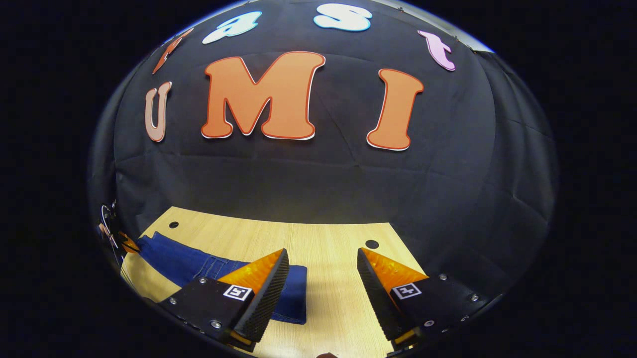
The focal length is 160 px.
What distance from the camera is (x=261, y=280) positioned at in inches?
3.48

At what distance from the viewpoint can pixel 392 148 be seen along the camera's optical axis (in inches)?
19.69

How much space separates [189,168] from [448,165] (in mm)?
1116

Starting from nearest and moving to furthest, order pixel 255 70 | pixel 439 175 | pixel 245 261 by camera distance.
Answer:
pixel 255 70 < pixel 245 261 < pixel 439 175

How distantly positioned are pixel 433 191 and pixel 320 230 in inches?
22.51

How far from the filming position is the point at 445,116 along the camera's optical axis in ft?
1.367

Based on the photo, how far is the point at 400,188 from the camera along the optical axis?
60.3cm

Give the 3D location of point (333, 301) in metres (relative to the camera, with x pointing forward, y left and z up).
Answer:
(0.328, -0.039, -0.374)

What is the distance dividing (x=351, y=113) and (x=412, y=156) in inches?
11.53

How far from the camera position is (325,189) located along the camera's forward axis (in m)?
0.588

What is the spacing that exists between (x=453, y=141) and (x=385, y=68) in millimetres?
433

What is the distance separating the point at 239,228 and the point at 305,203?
32.1cm

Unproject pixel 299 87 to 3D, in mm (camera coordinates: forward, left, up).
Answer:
(376, 58, 306)

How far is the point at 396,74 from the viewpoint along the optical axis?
0.345 meters

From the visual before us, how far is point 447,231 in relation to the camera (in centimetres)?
66.2

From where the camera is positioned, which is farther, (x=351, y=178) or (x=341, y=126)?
(x=351, y=178)

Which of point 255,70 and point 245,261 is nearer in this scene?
point 255,70

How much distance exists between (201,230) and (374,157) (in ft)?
2.570

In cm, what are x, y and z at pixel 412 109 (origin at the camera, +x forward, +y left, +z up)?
(41.5, -30.9, 27.8)

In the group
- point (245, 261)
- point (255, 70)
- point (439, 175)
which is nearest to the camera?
point (255, 70)

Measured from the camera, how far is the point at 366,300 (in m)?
0.325

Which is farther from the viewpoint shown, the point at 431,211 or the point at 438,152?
the point at 431,211

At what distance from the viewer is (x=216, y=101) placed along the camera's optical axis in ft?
1.206
